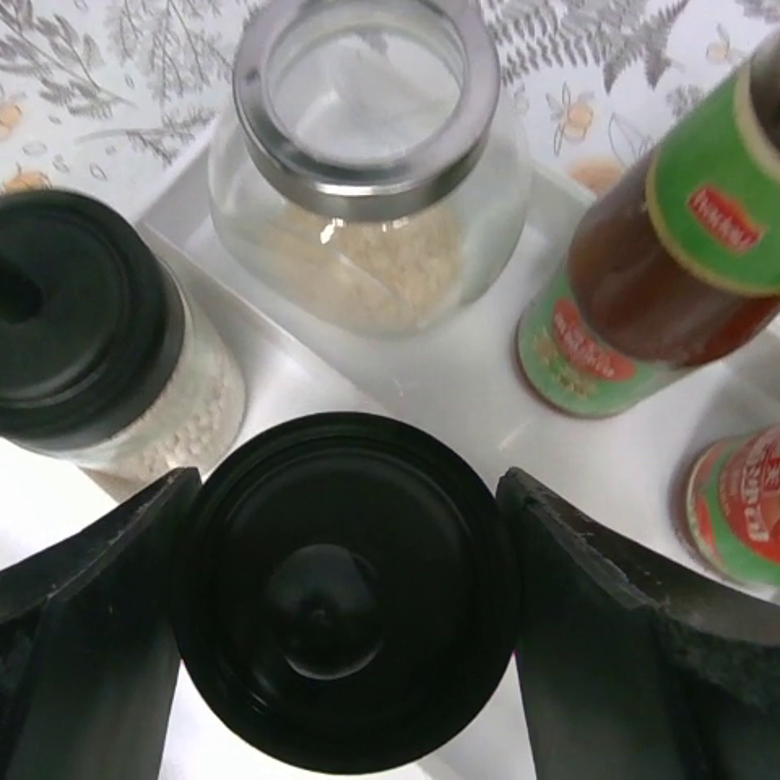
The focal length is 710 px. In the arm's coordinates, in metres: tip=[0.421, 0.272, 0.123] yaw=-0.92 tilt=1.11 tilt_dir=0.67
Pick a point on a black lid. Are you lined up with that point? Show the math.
Black lid: at (346, 610)
Going straight down, the gripper lands at: (347, 484)
Error right in the picture ~ 0.001 m
Error up in the picture ~ -0.023 m
Picture right, in the arm's axes = (cos(yaw), sin(yaw)) = (cos(-0.92), sin(-0.92)) = (0.606, -0.796)
Picture up, in the arm's axes = (-sin(yaw), cos(yaw)) = (0.796, 0.606)
Move = error right * picture right + error up * picture up = 0.001 * (0.606, -0.796) + (-0.023) * (0.796, 0.606) = (-0.018, -0.015) m
Target = tip + move = (0.421, 0.272) + (-0.018, -0.015) = (0.403, 0.257) m
Length of the move = sqrt((-0.018)**2 + (-0.015)**2) = 0.023 m
Lined up (within 0.02 m)? 0.023 >= 0.02, so no
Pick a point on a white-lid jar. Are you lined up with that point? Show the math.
White-lid jar: at (371, 163)
Going straight down, the gripper lands at: (347, 484)
Error right in the picture ~ 0.005 m
Error up in the picture ~ 0.081 m
Picture right, in the arm's axes = (cos(yaw), sin(yaw)) = (cos(-0.92), sin(-0.92)) = (0.606, -0.796)
Picture up, in the arm's axes = (-sin(yaw), cos(yaw)) = (0.796, 0.606)
Move = error right * picture right + error up * picture up = 0.005 * (0.606, -0.796) + 0.081 * (0.796, 0.606) = (0.068, 0.045) m
Target = tip + move = (0.421, 0.272) + (0.068, 0.045) = (0.489, 0.317) m
Length of the move = sqrt(0.068**2 + 0.045**2) = 0.082 m
Lined up (within 0.02 m)? 0.082 >= 0.02, so no
